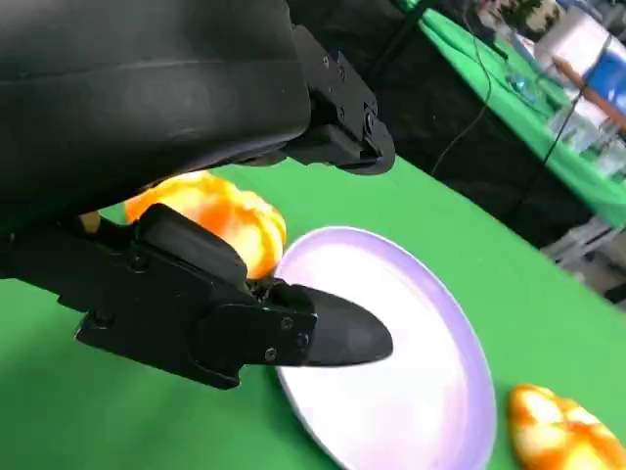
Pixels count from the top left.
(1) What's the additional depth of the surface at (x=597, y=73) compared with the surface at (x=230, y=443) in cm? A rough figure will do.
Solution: Depth difference is 66 centimetres.
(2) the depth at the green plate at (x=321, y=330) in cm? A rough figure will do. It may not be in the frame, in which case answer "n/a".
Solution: n/a
